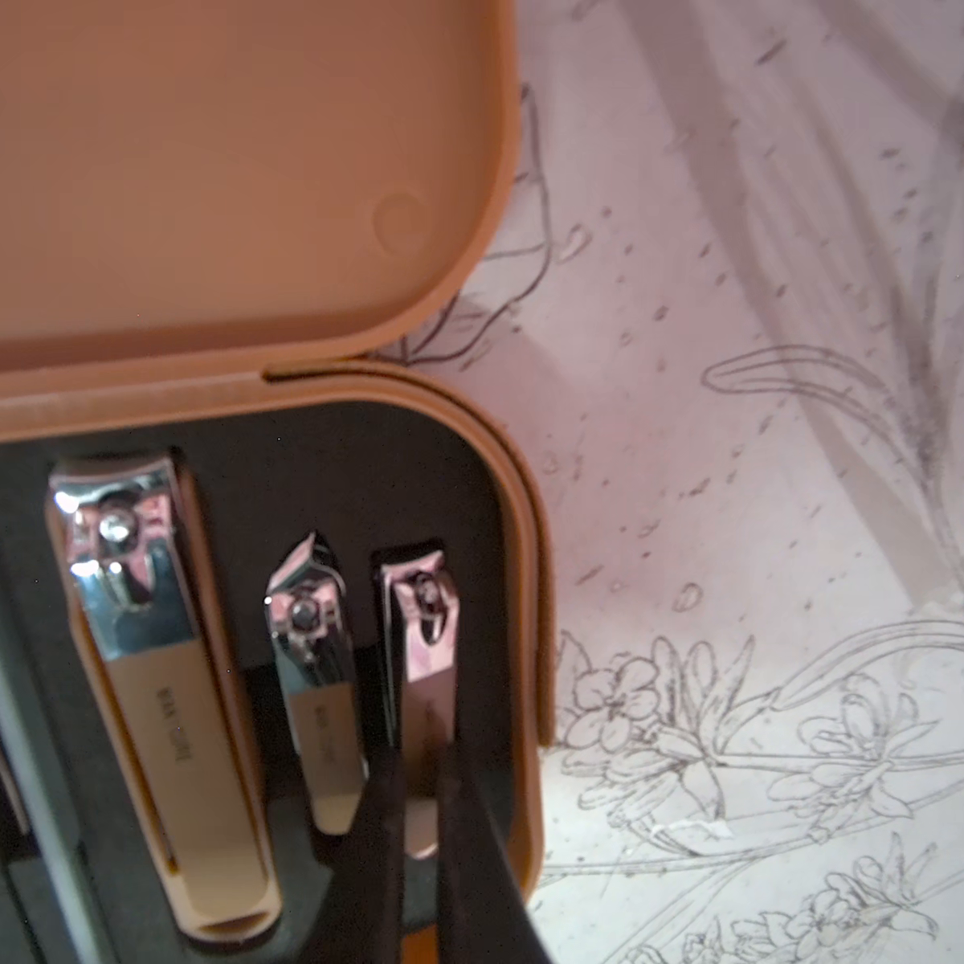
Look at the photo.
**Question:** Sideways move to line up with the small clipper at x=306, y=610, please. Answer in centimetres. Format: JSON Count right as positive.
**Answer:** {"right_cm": -1.8}

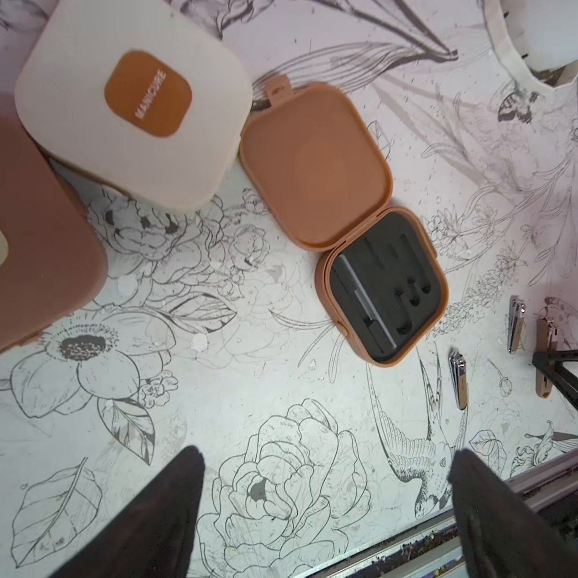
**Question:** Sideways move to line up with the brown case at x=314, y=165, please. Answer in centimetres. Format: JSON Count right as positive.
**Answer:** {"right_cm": -1.2}

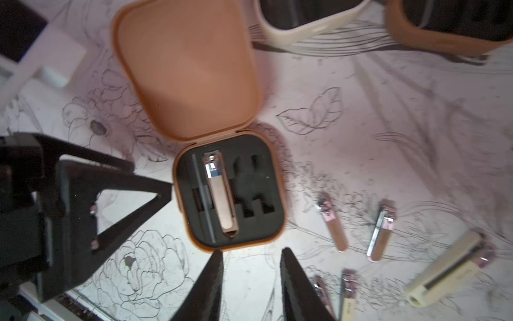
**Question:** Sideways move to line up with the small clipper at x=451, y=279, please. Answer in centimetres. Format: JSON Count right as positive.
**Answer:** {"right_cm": 18.2}

